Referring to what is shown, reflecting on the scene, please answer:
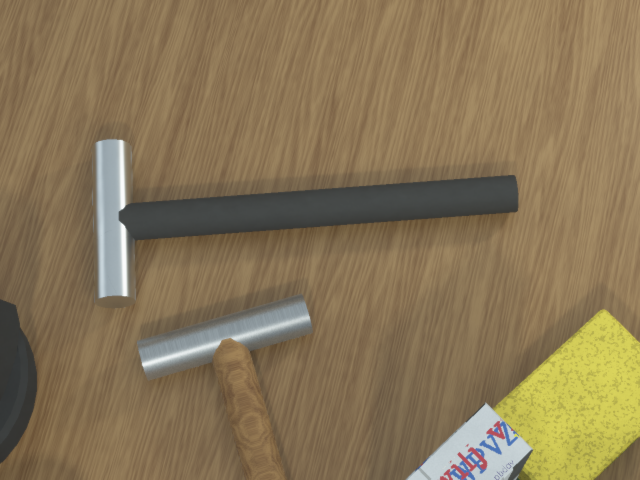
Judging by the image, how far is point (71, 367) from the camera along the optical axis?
36.74 inches

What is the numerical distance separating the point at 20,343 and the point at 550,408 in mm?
334

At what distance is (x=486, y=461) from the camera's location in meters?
0.73

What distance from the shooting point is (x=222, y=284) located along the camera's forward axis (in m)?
0.95

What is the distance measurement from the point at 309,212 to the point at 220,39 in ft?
0.51

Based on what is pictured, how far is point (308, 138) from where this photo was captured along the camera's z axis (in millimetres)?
986

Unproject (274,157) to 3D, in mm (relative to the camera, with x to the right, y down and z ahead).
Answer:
(-31, -56, 982)

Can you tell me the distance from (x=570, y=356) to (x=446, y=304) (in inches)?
3.66

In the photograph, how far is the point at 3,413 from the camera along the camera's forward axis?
88.8 cm

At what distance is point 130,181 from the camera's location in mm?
959

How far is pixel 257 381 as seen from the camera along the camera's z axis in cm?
91.1

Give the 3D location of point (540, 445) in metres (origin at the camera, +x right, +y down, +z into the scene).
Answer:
(0.134, 0.125, 0.875)

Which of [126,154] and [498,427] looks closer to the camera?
[498,427]

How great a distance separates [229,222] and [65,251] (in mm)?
114

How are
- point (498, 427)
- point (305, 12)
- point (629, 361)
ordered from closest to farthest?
point (498, 427) → point (629, 361) → point (305, 12)

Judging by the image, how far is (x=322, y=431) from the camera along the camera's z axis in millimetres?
916
